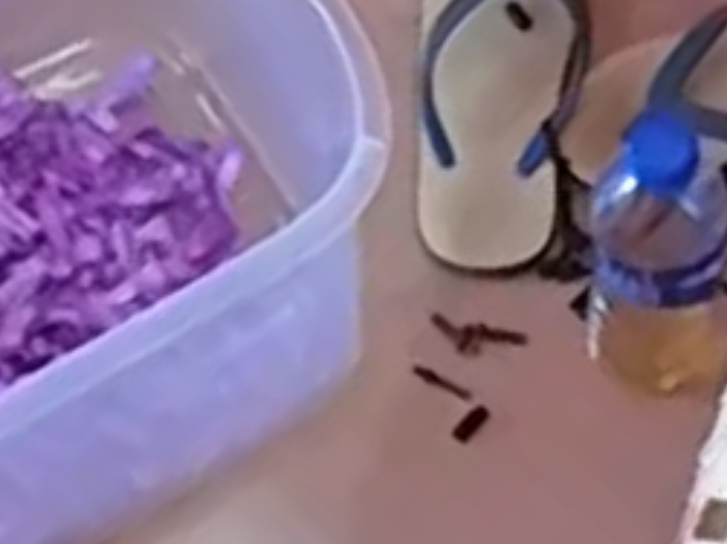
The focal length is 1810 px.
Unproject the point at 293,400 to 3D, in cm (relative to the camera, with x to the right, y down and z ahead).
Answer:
(-3.6, 6.8, 95.4)

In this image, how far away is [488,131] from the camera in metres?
1.016

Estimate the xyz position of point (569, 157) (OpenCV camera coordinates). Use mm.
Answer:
(115, -64, 1010)

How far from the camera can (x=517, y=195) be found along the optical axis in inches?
39.54

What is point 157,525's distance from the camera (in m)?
0.946

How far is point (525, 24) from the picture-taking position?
3.484 ft

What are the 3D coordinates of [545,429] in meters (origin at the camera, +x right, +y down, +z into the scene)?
(0.097, 0.085, 0.963)

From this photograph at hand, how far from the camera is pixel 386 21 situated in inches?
43.81

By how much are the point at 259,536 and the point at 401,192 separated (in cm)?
20.6

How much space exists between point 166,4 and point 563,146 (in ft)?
0.810

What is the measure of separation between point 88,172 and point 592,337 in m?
0.291

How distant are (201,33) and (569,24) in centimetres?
21.4

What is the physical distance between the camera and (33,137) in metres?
1.025

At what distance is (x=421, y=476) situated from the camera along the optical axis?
3.154ft

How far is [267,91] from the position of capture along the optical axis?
1.033 m

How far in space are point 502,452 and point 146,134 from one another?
27.1 cm

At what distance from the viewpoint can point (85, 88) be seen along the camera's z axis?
1051 millimetres
